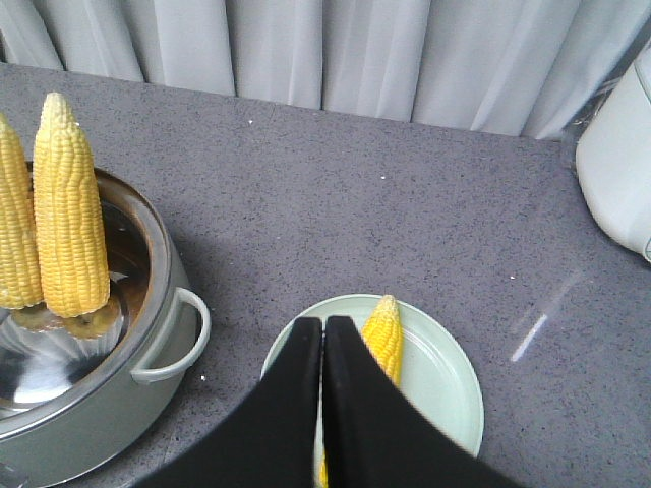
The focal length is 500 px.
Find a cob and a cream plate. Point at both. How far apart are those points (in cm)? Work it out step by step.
Cob: at (21, 292), depth ≈ 41.9 cm
Cream plate: at (439, 383), depth ≈ 47.4 cm
Difference across the image ≈ 36.9 cm
Depth difference = 47.4 − 41.9 = 5.5 cm
Distance = √(difference across the image² + depth difference²) = √(36.9² + 5.5²) = 37.3 cm
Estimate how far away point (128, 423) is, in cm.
38.1
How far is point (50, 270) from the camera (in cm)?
40.9
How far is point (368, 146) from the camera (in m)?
0.69
